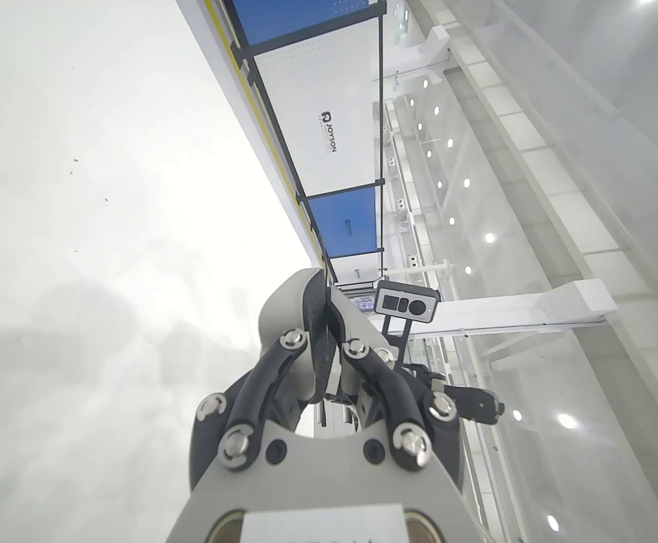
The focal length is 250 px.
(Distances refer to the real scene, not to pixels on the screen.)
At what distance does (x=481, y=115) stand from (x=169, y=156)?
6.716 meters

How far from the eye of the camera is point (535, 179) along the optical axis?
3.647 meters

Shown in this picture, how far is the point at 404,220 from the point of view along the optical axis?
6027 mm

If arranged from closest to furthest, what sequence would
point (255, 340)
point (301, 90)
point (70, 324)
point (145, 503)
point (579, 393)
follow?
1. point (70, 324)
2. point (145, 503)
3. point (255, 340)
4. point (301, 90)
5. point (579, 393)

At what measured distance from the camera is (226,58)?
162.3cm

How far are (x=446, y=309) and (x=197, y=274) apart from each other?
445.1 centimetres

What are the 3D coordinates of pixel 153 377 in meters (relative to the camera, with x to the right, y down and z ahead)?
(-0.154, 0.081, 0.206)

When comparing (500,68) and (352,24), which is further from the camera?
(500,68)

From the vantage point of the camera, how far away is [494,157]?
460.9cm

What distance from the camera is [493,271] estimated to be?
14.857 ft

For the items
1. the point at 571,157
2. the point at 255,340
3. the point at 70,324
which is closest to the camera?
the point at 70,324

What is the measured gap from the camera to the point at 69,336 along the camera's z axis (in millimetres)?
150

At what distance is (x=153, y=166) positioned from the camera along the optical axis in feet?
0.752

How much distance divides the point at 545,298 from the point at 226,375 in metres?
4.267

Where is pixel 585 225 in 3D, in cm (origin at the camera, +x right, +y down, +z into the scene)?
(374.6, -89.1, 326.2)

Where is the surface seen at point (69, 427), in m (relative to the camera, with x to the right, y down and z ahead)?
(-0.164, 0.089, 0.142)

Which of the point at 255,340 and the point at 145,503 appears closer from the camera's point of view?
the point at 145,503

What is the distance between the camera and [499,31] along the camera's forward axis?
13.074ft

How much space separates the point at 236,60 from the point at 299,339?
2.453 meters

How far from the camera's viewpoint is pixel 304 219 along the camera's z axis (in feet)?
9.561

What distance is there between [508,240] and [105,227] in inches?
212.51

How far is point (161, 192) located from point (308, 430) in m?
0.604

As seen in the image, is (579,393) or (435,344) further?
(435,344)
